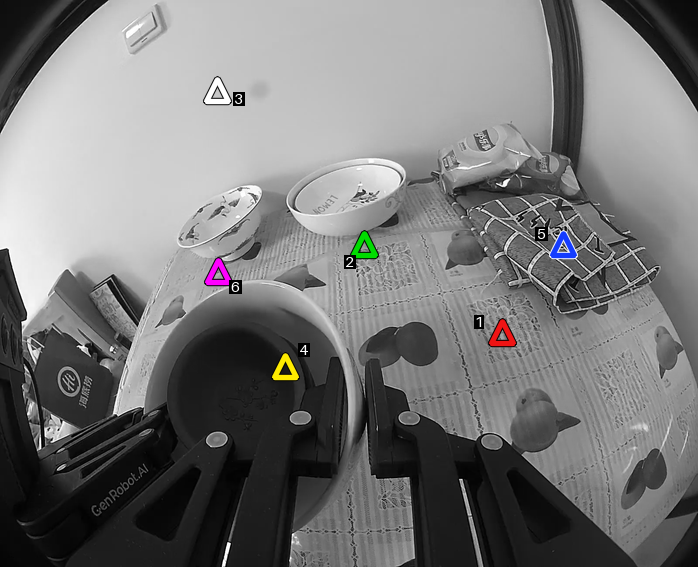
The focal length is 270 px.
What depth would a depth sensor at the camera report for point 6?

443 mm

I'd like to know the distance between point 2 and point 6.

268 mm

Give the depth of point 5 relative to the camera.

273 mm

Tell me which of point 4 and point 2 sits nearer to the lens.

point 4

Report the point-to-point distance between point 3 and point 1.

595 mm

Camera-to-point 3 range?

338 mm

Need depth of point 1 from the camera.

257 mm

